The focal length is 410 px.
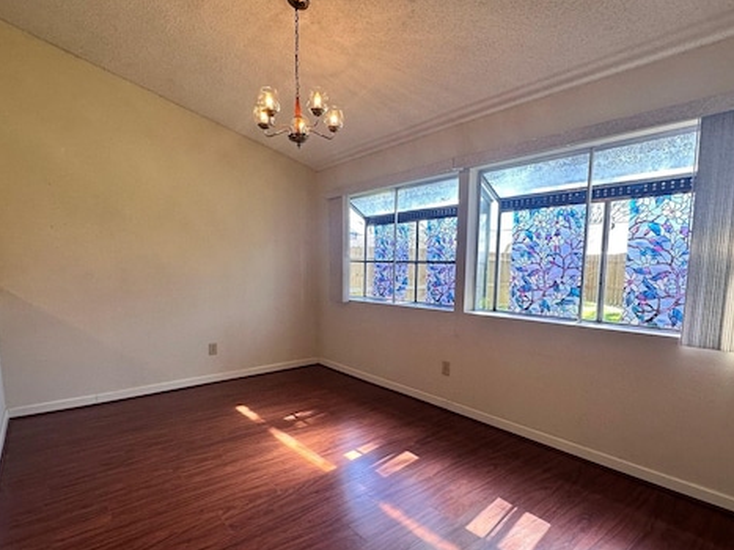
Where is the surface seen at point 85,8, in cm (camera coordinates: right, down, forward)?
(-193, -180, 305)

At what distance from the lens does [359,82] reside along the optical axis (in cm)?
323

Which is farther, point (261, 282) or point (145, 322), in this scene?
point (261, 282)

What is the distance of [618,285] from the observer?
8.53 feet

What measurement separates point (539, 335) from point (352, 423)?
159 cm

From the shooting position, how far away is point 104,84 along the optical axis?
12.4 feet

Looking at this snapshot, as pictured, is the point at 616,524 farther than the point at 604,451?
No

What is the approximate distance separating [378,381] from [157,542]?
271cm

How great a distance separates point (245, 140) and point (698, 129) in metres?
3.91

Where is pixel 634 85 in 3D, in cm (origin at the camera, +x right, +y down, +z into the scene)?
(156, -109, 249)

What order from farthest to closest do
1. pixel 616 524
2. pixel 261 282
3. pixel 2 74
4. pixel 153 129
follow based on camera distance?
pixel 261 282 > pixel 153 129 > pixel 2 74 > pixel 616 524

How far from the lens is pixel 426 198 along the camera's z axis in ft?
13.1

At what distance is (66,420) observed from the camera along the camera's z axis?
3.31 metres

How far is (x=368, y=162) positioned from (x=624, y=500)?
356 cm

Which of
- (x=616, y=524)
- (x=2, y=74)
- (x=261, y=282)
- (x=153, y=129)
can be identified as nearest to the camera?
(x=616, y=524)

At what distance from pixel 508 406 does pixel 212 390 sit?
2.86 m

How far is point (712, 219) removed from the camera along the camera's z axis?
2101 millimetres

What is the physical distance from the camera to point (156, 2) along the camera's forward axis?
283 cm

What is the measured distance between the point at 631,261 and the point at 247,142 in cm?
381

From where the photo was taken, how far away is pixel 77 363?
3.62 m

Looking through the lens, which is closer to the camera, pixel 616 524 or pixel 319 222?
pixel 616 524

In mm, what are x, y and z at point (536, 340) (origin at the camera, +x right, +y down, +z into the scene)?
(1220, 482, 2910)

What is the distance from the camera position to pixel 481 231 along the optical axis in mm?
3412
